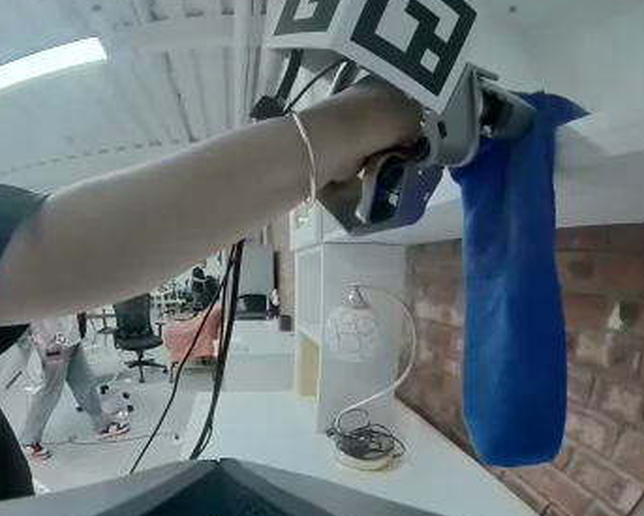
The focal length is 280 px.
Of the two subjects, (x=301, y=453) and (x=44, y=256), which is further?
(x=301, y=453)

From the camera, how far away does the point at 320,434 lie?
0.690m

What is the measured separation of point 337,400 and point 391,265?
38.2 centimetres

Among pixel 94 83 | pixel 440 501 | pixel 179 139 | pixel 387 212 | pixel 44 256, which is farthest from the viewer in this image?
pixel 179 139

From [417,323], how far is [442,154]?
760mm

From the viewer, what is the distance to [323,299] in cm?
71.7

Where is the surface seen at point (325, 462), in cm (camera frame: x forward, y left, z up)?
(56.8, -3.8, -46.4)

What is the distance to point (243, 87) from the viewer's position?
1.945m

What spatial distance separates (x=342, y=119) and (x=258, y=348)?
1662mm

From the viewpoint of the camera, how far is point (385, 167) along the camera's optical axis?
0.196m

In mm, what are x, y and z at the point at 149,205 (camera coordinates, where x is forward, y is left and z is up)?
(149, 98, 36)

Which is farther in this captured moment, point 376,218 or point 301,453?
point 301,453

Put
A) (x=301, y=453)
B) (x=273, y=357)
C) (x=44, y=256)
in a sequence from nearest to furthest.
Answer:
(x=44, y=256)
(x=301, y=453)
(x=273, y=357)

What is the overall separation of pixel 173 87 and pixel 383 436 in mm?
2982

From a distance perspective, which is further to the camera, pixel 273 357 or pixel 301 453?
pixel 273 357

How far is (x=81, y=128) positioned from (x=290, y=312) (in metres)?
3.058

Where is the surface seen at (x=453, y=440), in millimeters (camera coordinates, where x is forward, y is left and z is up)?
(632, -356, -419)

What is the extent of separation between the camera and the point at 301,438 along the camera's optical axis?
2.189 ft

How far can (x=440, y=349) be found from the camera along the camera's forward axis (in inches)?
29.53

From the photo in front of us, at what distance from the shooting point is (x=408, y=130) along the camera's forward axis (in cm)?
17.9

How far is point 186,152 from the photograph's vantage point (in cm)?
16.2

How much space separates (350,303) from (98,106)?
311.9 centimetres

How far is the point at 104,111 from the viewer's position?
2292mm
